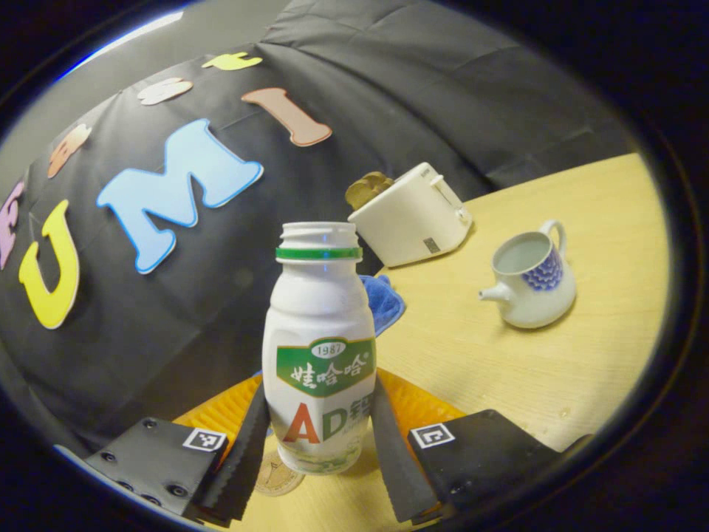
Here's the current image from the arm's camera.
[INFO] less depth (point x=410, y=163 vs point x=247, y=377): point x=247, y=377
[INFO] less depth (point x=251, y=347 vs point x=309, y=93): point x=251, y=347
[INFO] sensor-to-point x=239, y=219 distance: 0.459 m
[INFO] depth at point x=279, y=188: 0.502 m
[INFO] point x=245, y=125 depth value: 0.468 m
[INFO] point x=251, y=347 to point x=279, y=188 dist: 0.419 m
